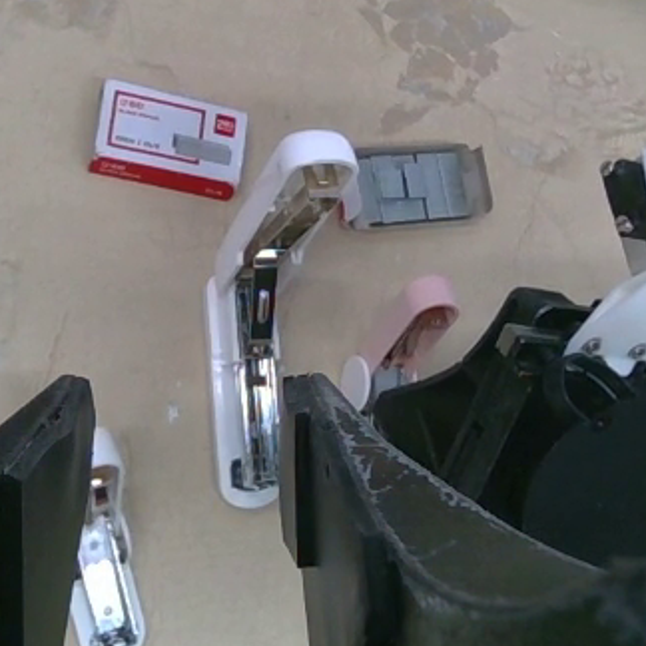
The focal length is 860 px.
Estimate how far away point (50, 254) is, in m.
0.376
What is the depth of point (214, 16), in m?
0.427
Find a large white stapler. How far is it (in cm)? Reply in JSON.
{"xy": [260, 302], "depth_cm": 36.3}
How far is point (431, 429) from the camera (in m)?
0.337
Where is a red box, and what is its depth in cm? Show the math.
Pixel: (166, 138)
Edge pixels: (98, 125), (244, 157)
Span in pixels = sqrt((244 - 98)^2 + (157 - 125)^2) = 149 px
Physical span: about 6.8 cm
Depth = focal length * physical span / span in pixels = 860 * 6.8 / 149 = 39.2 cm
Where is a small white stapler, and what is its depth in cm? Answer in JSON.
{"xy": [104, 583], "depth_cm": 34.2}
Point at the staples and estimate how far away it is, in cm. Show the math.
Pixel: (421, 186)
Edge pixels: (414, 147), (418, 225)
Span in pixels = sqrt((418 - 414)^2 + (225 - 147)^2) = 78 px
Physical span: about 4.1 cm
Depth = focal length * physical span / span in pixels = 860 * 4.1 / 78 = 45.2 cm
